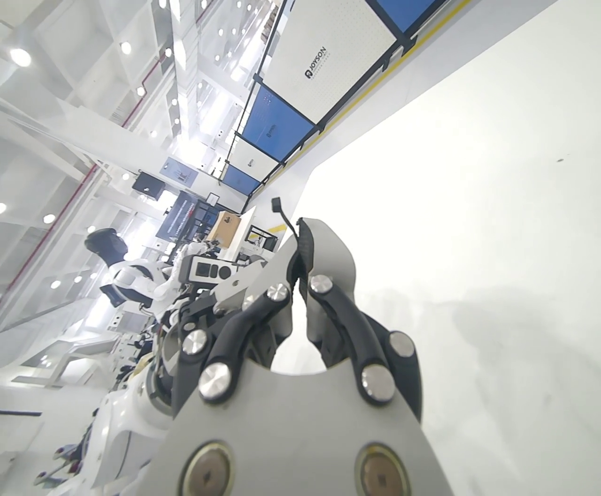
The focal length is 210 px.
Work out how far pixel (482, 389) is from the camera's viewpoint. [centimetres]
~15.4 cm
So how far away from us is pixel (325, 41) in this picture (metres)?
~2.014 m
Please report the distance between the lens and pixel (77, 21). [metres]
~2.700 m
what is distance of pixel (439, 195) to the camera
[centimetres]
~25.4 cm
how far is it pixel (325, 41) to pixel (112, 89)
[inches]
~158.9 in
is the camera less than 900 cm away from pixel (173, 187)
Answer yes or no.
Yes
